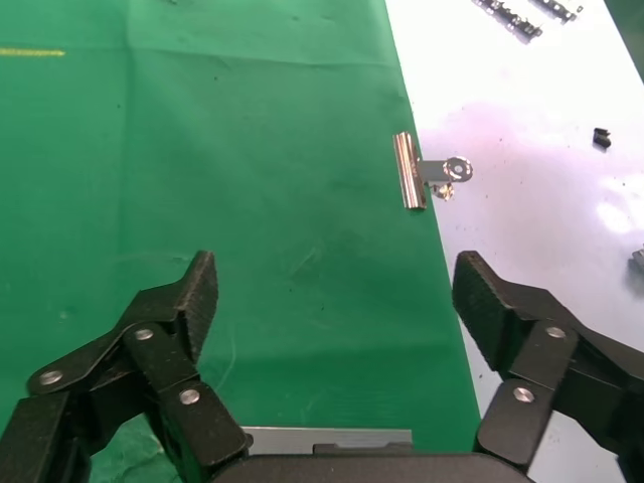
Between the spot at (x=490, y=109) and the spot at (x=90, y=253), the one closer to the camera is the spot at (x=90, y=253).
The spot at (x=415, y=312) sits 33 centimeters from the camera.
The real-world distance between the spot at (x=346, y=297) and the spot at (x=457, y=393) is approximately 10 centimeters.
Comparing the spot at (x=43, y=355) and the spot at (x=457, y=393), the smaller distance from the camera belongs to the spot at (x=43, y=355).
Looking through the camera, the spot at (x=623, y=308) is about 38 centimeters away.
